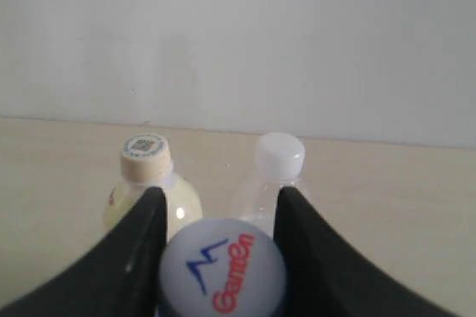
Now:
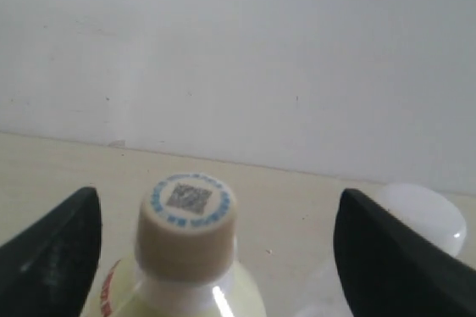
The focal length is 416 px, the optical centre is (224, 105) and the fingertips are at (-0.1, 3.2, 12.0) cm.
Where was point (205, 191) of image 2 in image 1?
[151, 141]
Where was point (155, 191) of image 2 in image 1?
[126, 142]
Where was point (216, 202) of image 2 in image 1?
[155, 146]
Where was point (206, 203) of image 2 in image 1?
[150, 147]
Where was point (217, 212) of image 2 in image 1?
[154, 150]
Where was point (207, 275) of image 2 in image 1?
[152, 180]
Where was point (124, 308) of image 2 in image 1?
[120, 201]
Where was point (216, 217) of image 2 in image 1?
[153, 152]
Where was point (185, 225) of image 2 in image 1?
[139, 156]
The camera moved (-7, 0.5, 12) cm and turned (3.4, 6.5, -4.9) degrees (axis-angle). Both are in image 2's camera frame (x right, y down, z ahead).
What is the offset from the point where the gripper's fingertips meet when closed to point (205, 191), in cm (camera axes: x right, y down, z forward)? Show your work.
In image 1: (151, 141)
Lens distortion: small
Without the rotation = (151, 141) rotated by (-3.4, -6.5, 4.9) degrees = (97, 159)
Disparity in x = 97 - 205 = -108 px
Pixels from centre = 97 - 224 = -127 px
Depth = (focal length * move right - pixels from centre * move ahead) / disparity = (416 * (-7) - (-127) * 12) / (-108) = (-2912 - (-1524)) / (-108) = -1388 / (-108) = 12.9 cm
Right of the camera = (x - centre x) * depth / focal length = (205 - 224) * 12.9 / 416 = -0.6 cm
Down from the camera = (y - centre y) * depth / focal length = (191 - 105) * 12.9 / 416 = 2.7 cm
From the fingertips = (right, down, depth) - fingertips = (-0.6, 2.7, 12.9) - (-0.1, 3.2, 12.0) = (-0.5, -0.5, 0.9) cm
Between the fingers? maybe
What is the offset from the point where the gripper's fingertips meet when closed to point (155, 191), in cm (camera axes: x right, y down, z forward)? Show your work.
In image 1: (126, 142)
Lens distortion: small
Without the rotation = (126, 142) rotated by (-3.4, -6.5, 4.9) degrees = (70, 158)
Disparity in x = 70 - 155 = -85 px
Pixels from centre = 70 - 224 = -154 px
Depth = (focal length * move right - pixels from centre * move ahead) / disparity = (416 * (-7) - (-154) * 12) / (-85) = (-2912 - (-1848)) / (-85) = -1064 / (-85) = 12.5 cm
Right of the camera = (x - centre x) * depth / focal length = (155 - 224) * 12.5 / 416 = -2.1 cm
Down from the camera = (y - centre y) * depth / focal length = (191 - 105) * 12.5 / 416 = 2.6 cm
From the fingertips = (right, down, depth) - fingertips = (-2.1, 2.6, 12.5) - (-0.1, 3.2, 12.0) = (-2.0, -0.6, 0.5) cm
Between the fingers? maybe
